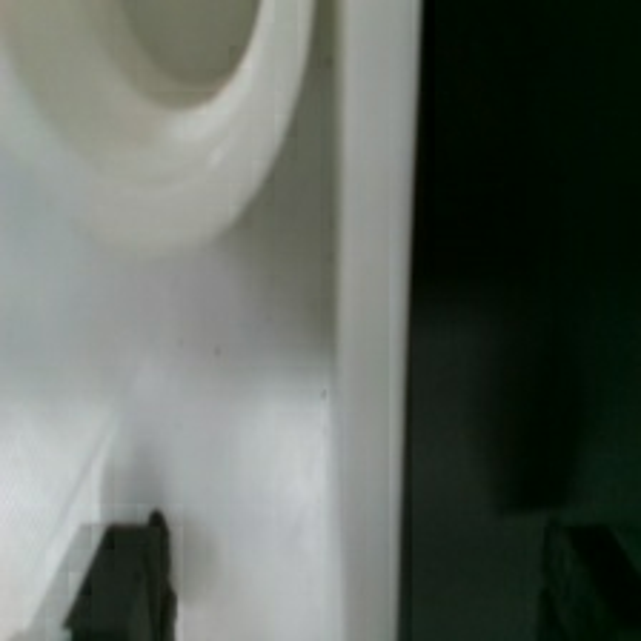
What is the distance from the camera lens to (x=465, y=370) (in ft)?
0.278

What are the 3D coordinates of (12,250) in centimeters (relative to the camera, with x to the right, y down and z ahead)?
(-5.1, -0.6, 7.4)

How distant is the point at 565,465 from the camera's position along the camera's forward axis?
0.091 metres

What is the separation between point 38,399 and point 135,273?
2.3 cm

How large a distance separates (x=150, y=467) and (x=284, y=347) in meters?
0.030

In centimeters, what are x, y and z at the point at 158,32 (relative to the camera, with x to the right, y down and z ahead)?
(-2.5, -2.4, 6.9)

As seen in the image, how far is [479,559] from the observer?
9.5cm

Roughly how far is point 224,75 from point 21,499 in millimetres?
60

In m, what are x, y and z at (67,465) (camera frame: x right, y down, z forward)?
(-0.048, 0.016, 0.085)

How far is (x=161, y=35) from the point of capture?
0.069 metres

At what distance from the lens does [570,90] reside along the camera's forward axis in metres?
0.073

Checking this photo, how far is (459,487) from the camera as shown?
0.298 feet

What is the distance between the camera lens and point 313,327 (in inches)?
3.20

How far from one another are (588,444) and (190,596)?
0.269ft

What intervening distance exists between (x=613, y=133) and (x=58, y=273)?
94mm

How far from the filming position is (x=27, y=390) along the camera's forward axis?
0.081 m

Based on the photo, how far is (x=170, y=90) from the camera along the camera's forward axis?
0.069 m
